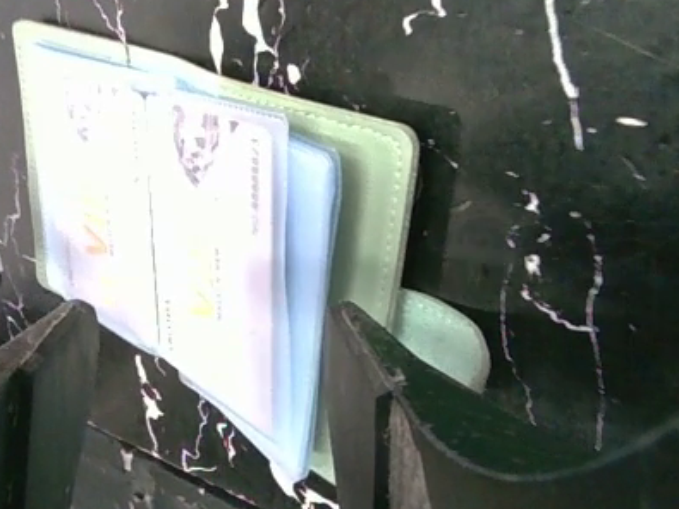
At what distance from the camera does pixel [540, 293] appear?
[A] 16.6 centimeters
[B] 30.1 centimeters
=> A
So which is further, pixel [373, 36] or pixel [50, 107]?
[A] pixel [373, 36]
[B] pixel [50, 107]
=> B
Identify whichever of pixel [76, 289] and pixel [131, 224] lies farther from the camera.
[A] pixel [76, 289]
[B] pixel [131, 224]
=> A
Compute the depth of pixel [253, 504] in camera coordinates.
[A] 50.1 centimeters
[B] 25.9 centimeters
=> B
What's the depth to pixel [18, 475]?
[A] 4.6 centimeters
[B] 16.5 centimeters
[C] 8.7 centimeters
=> C
